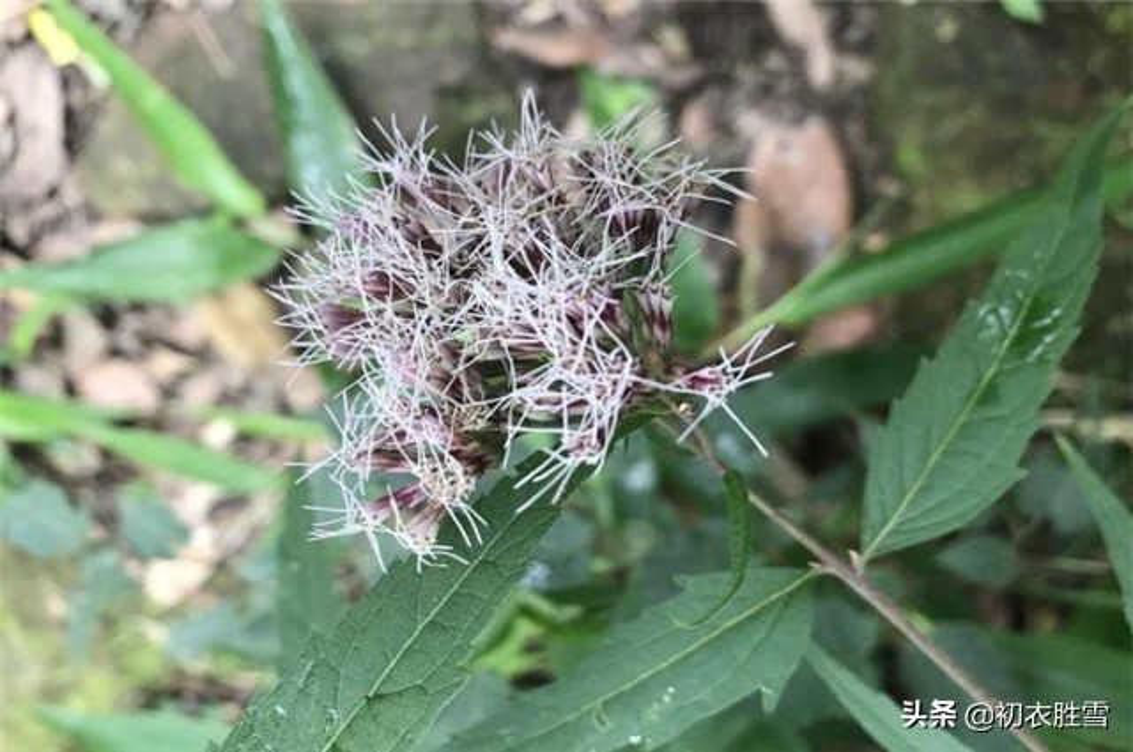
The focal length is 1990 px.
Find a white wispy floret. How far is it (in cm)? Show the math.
Pixel: (496, 317)
Edge pixels: (316, 529), (694, 161)
Apparent span = √((694 − 316)² + (529 − 161)²) = 528 px
Actual span ≈ 5.7 cm
Distance from the camera = focal length × actual span ÷ apparent span = 1990 × 5.7 ÷ 528 = 21.5 cm
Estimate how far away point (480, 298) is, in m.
0.210
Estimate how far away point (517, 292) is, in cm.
20.9
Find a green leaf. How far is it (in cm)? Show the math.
Pixel: (990, 372)
Edge pixels: (873, 556), (1121, 110)
Apparent span = √((1121 − 873)² + (556 − 110)²) = 510 px
Actual span ≈ 6.2 cm
Distance from the camera = focal length × actual span ÷ apparent span = 1990 × 6.2 ÷ 510 = 24.2 cm
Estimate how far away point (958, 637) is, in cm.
28.9
